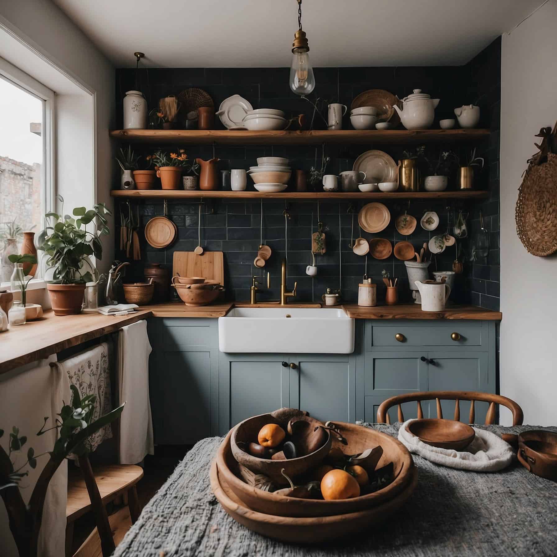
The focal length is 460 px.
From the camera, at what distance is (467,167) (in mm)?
3076

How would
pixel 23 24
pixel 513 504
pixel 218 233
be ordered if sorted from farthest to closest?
pixel 218 233, pixel 23 24, pixel 513 504

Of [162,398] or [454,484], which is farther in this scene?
[162,398]

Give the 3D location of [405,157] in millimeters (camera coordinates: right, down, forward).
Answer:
(919, -876, 3348)

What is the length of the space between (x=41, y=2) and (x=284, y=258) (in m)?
2.08

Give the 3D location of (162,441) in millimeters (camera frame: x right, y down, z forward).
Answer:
(-723, 1011, 2867)

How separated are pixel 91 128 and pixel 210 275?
126cm

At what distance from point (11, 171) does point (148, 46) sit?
1.21m

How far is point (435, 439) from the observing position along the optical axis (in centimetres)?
112

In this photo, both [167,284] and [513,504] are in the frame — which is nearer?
[513,504]

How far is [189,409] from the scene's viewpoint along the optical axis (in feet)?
9.37

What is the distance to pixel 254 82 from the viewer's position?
3.37m

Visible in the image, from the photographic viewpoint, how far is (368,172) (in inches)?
133

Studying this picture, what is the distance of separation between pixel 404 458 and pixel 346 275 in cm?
258

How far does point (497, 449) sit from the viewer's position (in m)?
1.06

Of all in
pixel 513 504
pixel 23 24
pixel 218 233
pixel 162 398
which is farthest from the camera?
pixel 218 233

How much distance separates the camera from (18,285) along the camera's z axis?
2389 mm

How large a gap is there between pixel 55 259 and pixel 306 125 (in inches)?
75.2

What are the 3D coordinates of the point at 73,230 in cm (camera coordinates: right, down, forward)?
(-113, -26, 254)

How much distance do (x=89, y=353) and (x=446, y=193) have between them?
7.84 ft

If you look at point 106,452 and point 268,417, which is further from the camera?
point 106,452

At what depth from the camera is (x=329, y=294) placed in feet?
10.7

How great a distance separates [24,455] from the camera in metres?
1.51
